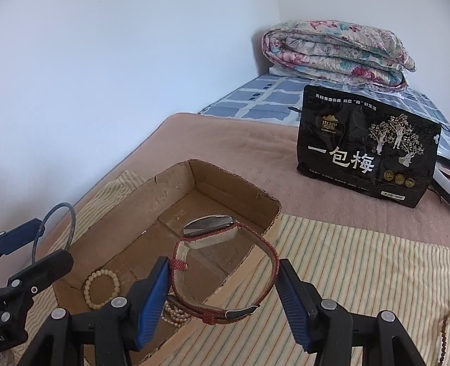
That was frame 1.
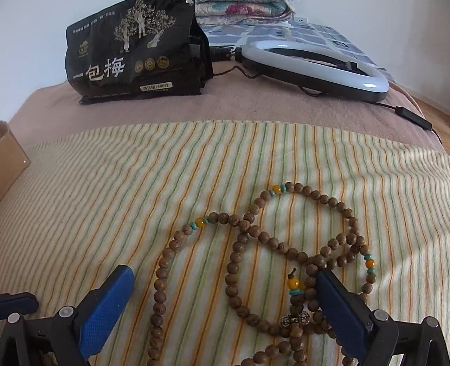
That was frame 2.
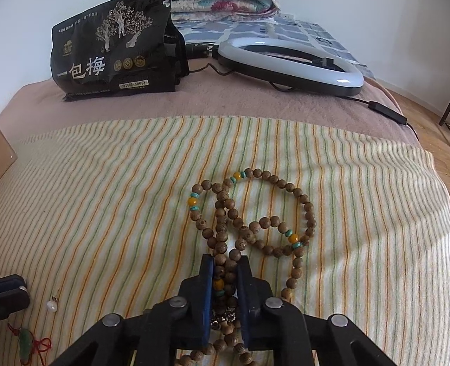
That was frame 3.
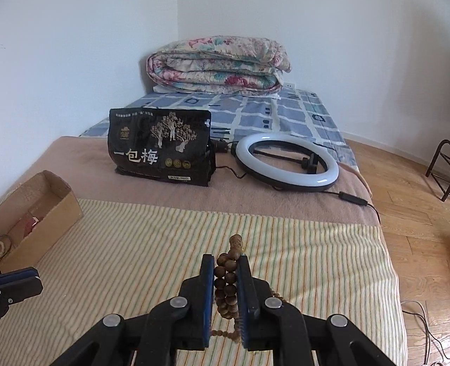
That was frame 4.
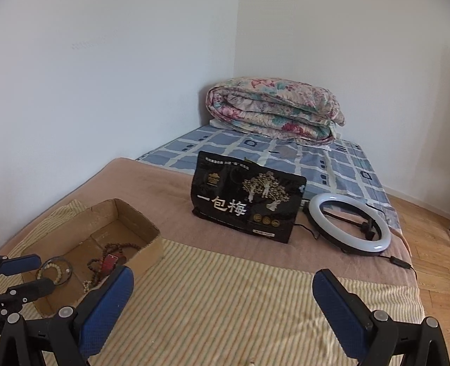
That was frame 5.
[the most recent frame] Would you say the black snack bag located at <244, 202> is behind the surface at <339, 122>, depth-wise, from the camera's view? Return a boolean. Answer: False
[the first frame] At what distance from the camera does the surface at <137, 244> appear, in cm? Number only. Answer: 28.0
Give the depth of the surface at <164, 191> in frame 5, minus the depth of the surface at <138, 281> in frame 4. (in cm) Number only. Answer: 32.4
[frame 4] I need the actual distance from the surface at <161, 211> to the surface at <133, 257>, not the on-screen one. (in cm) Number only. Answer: 9.8
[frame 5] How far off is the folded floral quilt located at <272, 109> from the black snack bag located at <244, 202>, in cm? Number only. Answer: 79.0
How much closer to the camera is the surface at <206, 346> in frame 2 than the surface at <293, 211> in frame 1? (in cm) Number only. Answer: 21.4
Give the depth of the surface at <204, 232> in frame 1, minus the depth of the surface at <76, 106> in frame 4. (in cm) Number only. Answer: -55.6
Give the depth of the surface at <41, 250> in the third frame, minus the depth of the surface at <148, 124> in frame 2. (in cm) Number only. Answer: -8.6
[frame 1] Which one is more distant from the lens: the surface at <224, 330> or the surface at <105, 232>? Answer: surface at <105, 232>
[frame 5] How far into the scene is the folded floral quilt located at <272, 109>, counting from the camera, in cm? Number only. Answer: 107.5
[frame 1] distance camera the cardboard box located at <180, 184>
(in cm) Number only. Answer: 32.3
